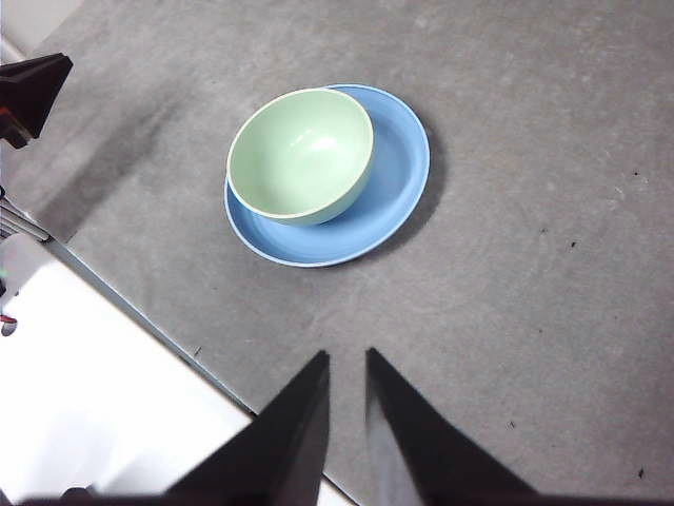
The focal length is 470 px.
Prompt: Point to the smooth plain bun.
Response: No smooth plain bun in this image

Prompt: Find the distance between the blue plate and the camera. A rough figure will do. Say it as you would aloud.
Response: Seventeen inches

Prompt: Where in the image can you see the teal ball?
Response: Not in frame

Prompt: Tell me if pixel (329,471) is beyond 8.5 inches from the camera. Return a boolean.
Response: True

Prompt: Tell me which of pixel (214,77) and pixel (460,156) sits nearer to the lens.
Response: Pixel (460,156)

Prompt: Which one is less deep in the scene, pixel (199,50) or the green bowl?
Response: The green bowl

